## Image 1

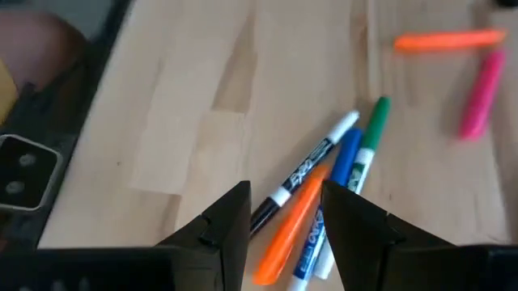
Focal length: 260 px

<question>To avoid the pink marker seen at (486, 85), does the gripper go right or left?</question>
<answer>left</answer>
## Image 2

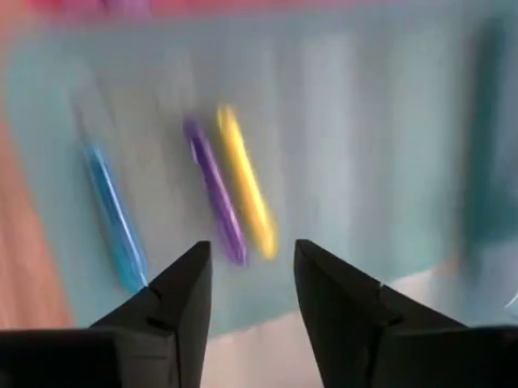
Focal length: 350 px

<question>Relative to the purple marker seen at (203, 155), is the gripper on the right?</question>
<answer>yes</answer>
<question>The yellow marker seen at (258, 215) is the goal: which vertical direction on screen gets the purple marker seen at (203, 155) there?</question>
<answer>down</answer>
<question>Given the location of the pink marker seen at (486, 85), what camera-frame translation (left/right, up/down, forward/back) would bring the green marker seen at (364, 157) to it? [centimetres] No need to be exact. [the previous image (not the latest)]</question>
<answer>10 cm to the right, 5 cm up, 2 cm forward</answer>
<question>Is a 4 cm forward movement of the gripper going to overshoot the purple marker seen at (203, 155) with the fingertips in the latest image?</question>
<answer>no</answer>
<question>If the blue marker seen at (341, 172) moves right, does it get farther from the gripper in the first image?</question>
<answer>yes</answer>
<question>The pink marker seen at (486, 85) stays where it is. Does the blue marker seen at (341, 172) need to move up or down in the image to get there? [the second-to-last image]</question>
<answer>up</answer>
